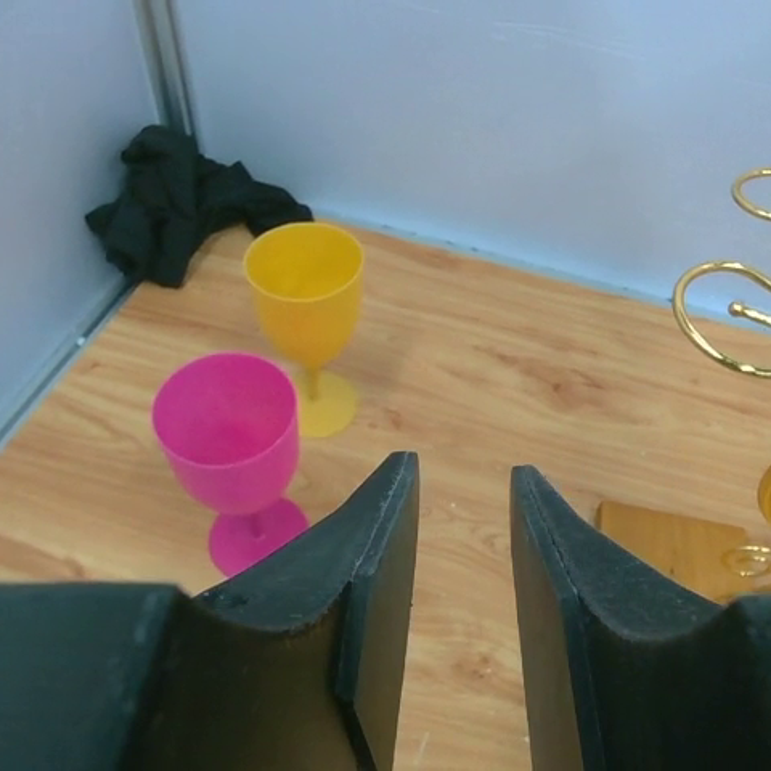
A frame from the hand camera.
What's the horizontal offset of the pink bowl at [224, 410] from the tool tip in this view?
Answer:
Left by 15.6 centimeters
how far is the pink bowl in front of gripper along the direction its pointing
Answer:
19.0 centimeters
